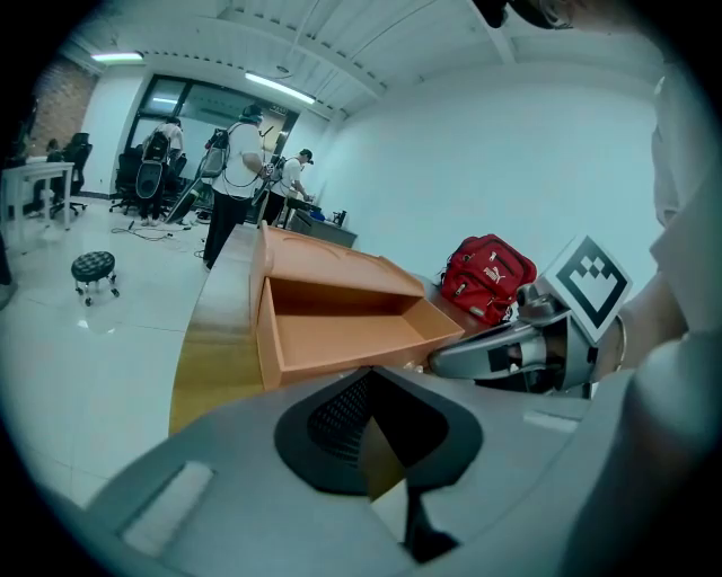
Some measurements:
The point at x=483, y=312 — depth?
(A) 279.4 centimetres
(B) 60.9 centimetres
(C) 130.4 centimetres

(B)

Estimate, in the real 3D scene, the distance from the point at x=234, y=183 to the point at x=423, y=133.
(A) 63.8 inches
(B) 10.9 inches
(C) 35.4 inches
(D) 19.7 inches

(A)

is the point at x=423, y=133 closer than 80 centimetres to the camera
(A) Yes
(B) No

(B)

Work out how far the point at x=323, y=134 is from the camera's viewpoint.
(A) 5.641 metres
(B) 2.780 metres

(B)

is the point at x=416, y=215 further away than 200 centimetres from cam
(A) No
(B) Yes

(A)

